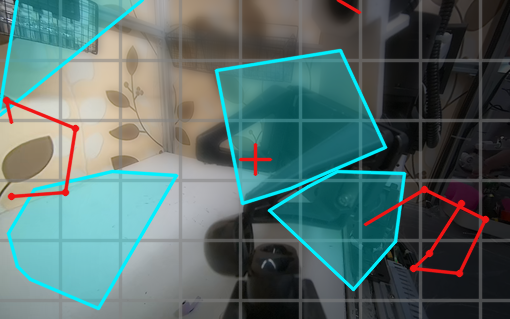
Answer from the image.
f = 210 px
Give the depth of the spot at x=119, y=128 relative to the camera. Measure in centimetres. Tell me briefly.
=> Roughly 74.8 cm.
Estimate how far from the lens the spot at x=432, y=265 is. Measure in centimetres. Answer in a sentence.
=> It's roughly 41.6 cm from the lens.
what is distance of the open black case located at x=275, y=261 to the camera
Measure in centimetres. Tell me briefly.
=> Looks like 7.4 cm.
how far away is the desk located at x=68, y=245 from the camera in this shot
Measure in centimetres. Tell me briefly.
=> Roughly 42.0 cm.
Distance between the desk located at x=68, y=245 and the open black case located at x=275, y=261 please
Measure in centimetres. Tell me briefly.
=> Best guess: 50.3 cm.
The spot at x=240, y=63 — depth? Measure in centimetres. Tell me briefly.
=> Roughly 70.7 cm from the viewpoint.
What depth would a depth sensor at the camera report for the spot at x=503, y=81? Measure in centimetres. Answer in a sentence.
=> I'd estimate 51.1 cm.
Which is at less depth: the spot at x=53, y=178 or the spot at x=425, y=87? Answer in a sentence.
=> The spot at x=425, y=87 is closer.
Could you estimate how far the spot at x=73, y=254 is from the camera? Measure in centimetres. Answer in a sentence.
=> It's roughly 39.7 cm from the lens.
